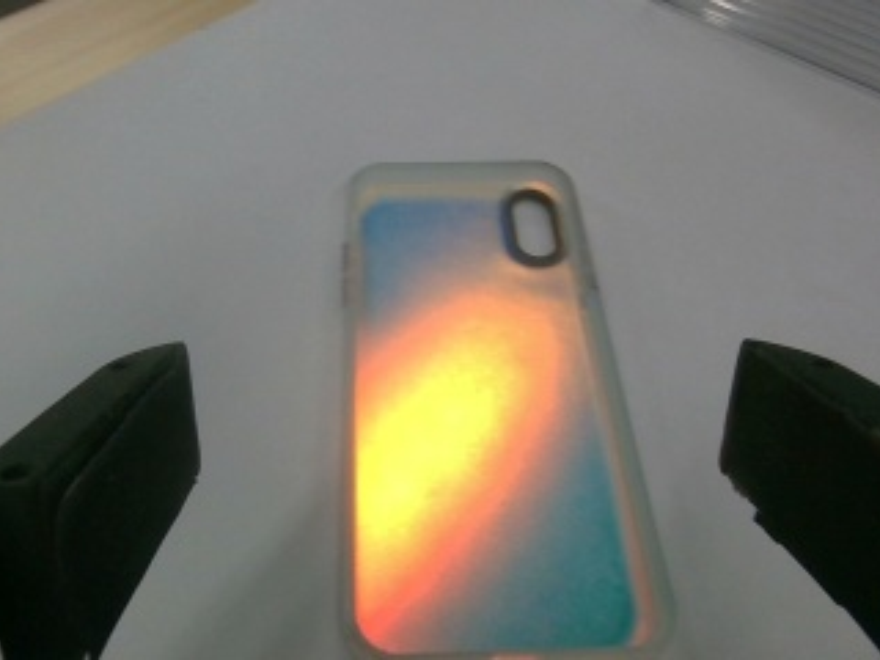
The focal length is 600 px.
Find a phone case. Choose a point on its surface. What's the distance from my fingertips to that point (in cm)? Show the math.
Where the fingertips would meet: pixel (450, 370), depth ≈ 11.4 cm
Phone case: pixel (507, 562), depth ≈ 14.3 cm
Forward = object depth − fingertip depth = 14.3 − 11.4 = 2.9 cm
Right of the fingertips ≈ 1.6 cm
Down from the fingertips ≈ 4.8 cm
Total distance = √(forward² + right² + down²) = √(2.9² + 1.6² + 4.8²) = 5.8 cm
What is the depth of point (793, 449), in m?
0.077
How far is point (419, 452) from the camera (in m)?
0.157
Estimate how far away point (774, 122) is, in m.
0.232
